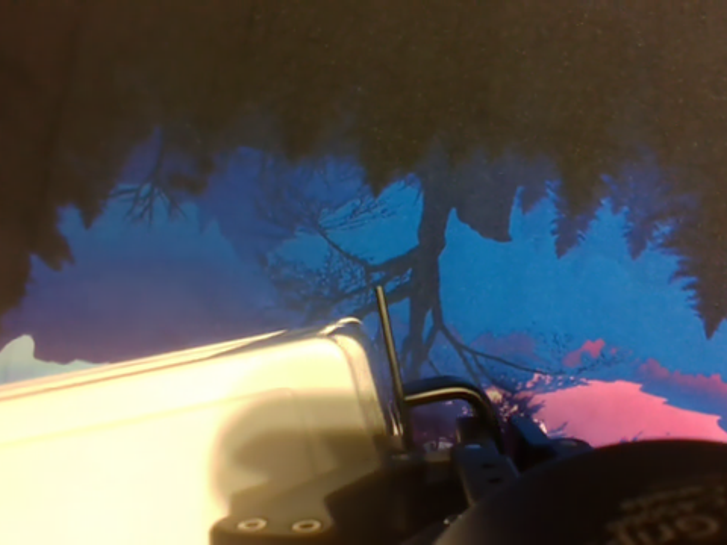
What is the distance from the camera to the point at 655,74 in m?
0.376

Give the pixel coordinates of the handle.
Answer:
(449, 389)

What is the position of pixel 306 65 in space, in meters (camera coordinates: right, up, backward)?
(-0.031, 0.115, -0.382)

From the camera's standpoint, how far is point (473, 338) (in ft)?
1.222

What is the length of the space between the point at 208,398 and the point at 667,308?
0.932ft

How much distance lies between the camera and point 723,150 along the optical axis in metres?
0.373

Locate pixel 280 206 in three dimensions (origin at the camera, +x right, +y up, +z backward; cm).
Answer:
(-4.5, 3.6, -37.8)

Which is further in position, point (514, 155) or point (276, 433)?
point (514, 155)

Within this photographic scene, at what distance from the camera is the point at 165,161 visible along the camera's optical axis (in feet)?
1.251

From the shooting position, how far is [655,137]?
0.374m

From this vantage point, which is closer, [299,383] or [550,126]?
[299,383]

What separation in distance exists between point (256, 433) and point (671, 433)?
0.277 metres

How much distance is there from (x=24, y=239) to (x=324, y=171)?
0.168 metres

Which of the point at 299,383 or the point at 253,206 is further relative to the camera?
the point at 253,206

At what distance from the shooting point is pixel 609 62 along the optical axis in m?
0.377

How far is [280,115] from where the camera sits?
0.381m

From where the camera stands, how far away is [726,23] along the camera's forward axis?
1.232ft

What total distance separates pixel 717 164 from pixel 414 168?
16.6 centimetres
